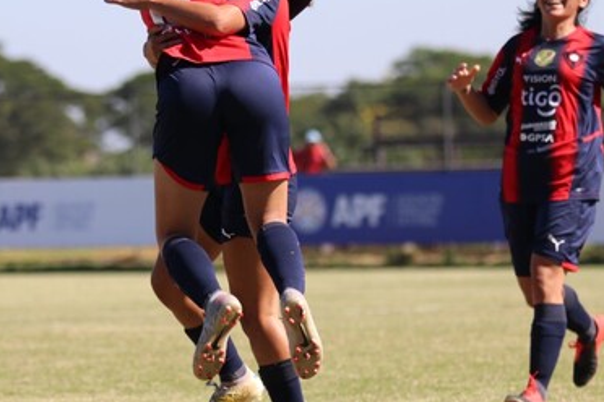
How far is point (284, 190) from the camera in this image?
42.7 ft

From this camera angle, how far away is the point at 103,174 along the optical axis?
73267 mm

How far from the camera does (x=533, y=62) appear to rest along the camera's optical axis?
17619 millimetres

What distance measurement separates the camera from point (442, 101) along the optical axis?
7103 centimetres

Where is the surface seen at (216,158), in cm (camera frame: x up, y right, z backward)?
(14, -29, -1294)

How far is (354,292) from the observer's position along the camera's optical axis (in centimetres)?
4093

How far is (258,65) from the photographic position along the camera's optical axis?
503 inches

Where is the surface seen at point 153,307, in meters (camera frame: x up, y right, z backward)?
(-1.00, -1.40, -36.47)

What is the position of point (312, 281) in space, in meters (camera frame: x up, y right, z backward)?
(-0.99, 0.13, -47.74)

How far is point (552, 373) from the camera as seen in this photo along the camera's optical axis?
18919mm

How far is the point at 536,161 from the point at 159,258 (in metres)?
4.37

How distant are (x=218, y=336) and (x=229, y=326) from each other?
5cm

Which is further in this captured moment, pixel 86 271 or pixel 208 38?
pixel 86 271

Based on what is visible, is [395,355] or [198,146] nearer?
[198,146]

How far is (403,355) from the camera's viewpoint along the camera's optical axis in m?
23.5

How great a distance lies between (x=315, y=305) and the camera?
118ft

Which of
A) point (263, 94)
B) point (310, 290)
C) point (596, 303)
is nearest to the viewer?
point (263, 94)

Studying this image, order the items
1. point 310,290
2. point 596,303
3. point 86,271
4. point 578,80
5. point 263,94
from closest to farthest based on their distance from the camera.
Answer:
point 263,94
point 578,80
point 596,303
point 310,290
point 86,271

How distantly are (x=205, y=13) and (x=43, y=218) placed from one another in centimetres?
4941

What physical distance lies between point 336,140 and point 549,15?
60814 millimetres

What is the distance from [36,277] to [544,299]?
38.4 m

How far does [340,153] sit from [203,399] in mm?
58002

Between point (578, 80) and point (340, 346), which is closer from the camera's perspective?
point (578, 80)
